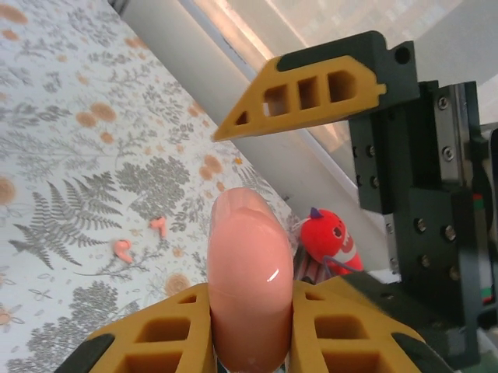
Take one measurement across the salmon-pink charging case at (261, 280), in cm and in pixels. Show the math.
Real span ≈ 2.0 cm
Opposite edges: (208, 280), (292, 280)
Span in pixels = 292 − 208 = 84 px
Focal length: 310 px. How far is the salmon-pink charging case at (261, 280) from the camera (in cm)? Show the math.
Depth = focal length × real span ÷ span in pixels = 310 × 2.0 ÷ 84 = 7.4 cm
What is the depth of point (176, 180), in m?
0.517
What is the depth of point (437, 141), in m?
0.126
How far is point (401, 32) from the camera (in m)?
0.619
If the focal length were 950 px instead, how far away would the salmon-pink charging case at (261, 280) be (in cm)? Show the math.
Depth = focal length × real span ÷ span in pixels = 950 × 2.0 ÷ 84 = 22.6 cm
